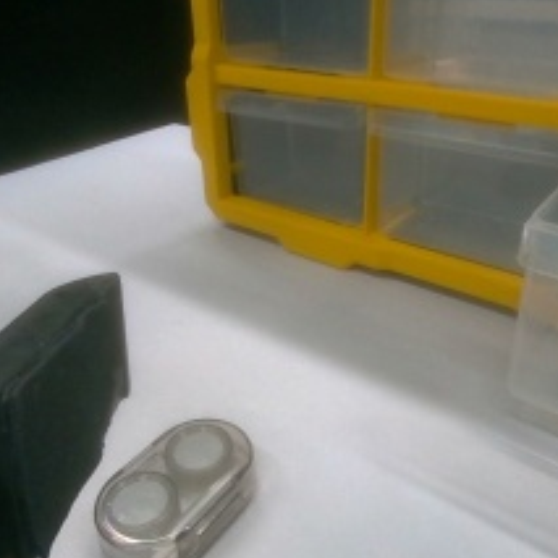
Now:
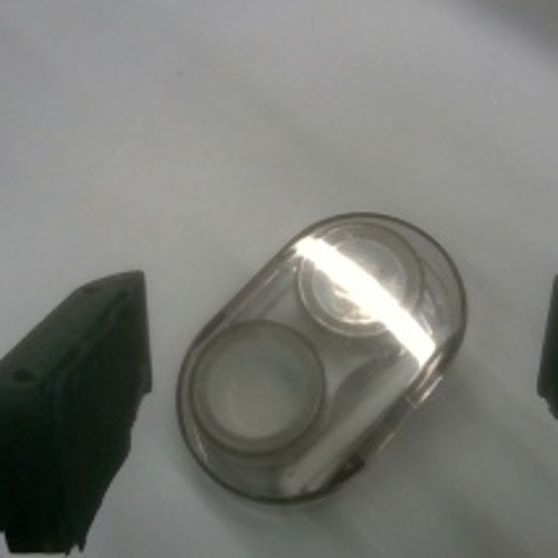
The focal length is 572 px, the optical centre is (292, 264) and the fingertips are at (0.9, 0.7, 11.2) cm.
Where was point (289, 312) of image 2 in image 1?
[162, 468]
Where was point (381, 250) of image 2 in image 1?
[213, 437]
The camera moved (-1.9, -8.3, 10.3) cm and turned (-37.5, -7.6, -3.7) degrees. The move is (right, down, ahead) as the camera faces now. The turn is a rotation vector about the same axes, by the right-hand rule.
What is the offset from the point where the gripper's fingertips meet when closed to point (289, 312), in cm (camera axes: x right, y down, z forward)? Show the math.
Match in image 1: (162, 468)
Lens distortion: small
With the camera's turn undone = (162, 468) rotated by (37.5, 7.6, 3.7) degrees = (243, 73)
Parallax in y = 73 − 312 = -239 px
Pixels from centre = 73 − 264 = -191 px
Depth = (focal length × move down − pixels from centre × move ahead) / parallax = (572 × (-8.3) − (-191) × 10.3) / (-239) = (-4747.6 − (-1967.3)) / (-239) = -2780.3 / (-239) = 11.6 cm
Right of the camera = (x − centre x) × depth / focal length = (289 − 292) × 11.6 / 572 = -0.1 cm
Down from the camera = (y − centre y) × depth / focal length = (312 − 264) × 11.6 / 572 = 1.0 cm
Offset = (right, down, depth) − fingertips = (-0.1, 1.0, 11.6) − (0.9, 0.7, 11.2) = (-1.0, 0.3, 0.4) cm
Would the fingertips close on that exact spot? yes
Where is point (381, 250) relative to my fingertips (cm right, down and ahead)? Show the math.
Match in image 1: (213, 437)
Lens distortion: small
With the camera's turn undone = (213, 437) rotated by (37.5, 7.6, 3.7) degrees = (293, 45)
Parallax in y = 45 − 250 = -205 px
Pixels from centre = 45 − 264 = -219 px
Depth = (focal length × move down − pixels from centre × move ahead) / parallax = (572 × (-8.3) − (-219) × 10.3) / (-205) = (-4747.6 − (-2255.7)) / (-205) = -2491.9 / (-205) = 12.2 cm
Right of the camera = (x − centre x) × depth / focal length = (381 − 292) × 12.2 / 572 = 1.9 cm
Down from the camera = (y − centre y) × depth / focal length = (250 − 264) × 12.2 / 572 = -0.3 cm
Offset = (right, down, depth) − fingertips = (1.9, -0.3, 12.2) − (0.9, 0.7, 11.2) = (1.0, -1.0, 1.0) cm
Would the fingertips close on that exact spot? maybe
